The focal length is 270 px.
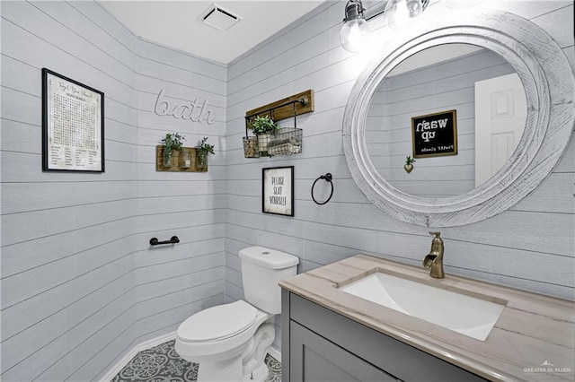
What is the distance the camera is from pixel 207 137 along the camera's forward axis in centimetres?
249

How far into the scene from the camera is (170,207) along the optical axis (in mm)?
2279

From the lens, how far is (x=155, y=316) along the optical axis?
222cm

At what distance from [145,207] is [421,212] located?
6.43ft

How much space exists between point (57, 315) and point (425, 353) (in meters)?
1.78

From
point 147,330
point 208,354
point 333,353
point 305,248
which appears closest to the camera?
point 333,353

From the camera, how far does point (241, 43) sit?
221 cm

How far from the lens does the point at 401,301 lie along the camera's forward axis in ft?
3.85

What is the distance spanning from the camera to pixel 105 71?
1801mm

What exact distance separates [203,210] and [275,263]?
3.37 feet

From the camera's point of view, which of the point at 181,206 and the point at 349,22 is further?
the point at 181,206

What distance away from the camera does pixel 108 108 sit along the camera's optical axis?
1.83 m

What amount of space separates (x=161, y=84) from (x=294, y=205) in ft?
4.88

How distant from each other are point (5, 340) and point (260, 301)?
4.11 ft

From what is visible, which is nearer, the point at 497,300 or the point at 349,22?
the point at 497,300

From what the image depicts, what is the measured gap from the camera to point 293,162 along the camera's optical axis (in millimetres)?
1909

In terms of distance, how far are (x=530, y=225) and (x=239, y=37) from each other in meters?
2.14

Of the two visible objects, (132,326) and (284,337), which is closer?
(284,337)

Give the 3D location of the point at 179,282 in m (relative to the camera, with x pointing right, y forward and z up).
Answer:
(-0.93, 2.34, -0.79)

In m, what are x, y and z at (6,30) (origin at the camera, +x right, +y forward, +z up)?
(-1.26, 1.23, 0.72)

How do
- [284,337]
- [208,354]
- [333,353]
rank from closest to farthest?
[333,353] < [284,337] < [208,354]

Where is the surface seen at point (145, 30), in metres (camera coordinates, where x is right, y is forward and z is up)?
(-1.05, 2.03, 1.20)

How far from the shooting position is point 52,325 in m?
1.44
